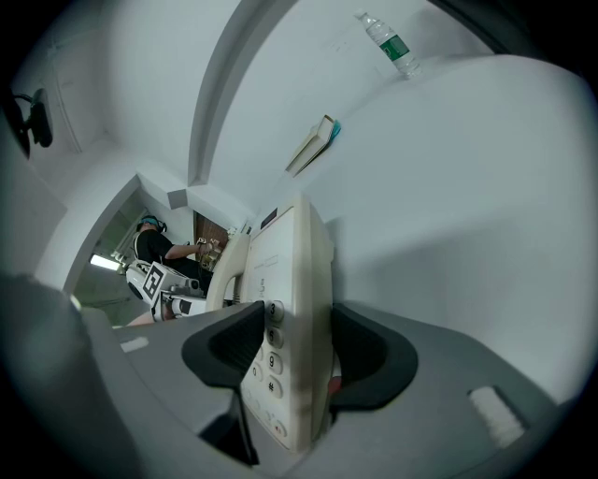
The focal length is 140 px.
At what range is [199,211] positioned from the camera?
1.534m

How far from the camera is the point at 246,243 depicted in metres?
0.152

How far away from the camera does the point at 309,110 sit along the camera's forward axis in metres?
0.601

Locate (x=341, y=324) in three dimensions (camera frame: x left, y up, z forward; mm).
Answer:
(-26, -54, 78)

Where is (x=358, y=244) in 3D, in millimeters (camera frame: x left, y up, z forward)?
(-59, -7, 136)

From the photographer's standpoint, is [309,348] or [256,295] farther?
[256,295]

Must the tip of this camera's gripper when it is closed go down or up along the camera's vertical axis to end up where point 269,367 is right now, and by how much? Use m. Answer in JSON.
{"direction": "down", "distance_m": 0.039}

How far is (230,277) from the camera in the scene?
135 mm

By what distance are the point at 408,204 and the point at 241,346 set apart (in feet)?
0.537

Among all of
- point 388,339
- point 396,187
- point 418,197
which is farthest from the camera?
point 396,187

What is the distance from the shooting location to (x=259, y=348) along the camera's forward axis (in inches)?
3.31

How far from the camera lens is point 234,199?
143.0cm

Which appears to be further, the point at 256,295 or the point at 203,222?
the point at 203,222

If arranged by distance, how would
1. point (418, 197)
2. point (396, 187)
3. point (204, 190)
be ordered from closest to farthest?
point (418, 197) < point (396, 187) < point (204, 190)

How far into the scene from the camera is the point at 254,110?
2.160 feet

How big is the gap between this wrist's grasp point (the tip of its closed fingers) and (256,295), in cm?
3.1

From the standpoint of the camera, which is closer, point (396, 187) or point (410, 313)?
point (410, 313)

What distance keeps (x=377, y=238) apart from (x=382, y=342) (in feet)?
0.306

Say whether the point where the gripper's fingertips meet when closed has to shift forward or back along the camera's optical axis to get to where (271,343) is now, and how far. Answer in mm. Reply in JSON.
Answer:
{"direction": "back", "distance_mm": 23}

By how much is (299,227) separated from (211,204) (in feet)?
5.212

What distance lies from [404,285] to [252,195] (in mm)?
1379

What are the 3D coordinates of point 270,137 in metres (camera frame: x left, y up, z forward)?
(0.186, 0.635, 0.786)

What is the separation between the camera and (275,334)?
0.276ft

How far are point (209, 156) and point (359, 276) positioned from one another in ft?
4.729

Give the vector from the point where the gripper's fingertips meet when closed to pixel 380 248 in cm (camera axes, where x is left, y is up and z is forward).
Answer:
(-7.7, 4.4, 0.6)

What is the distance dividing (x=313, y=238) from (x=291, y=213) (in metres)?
0.026

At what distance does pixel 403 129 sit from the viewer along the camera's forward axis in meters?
0.152
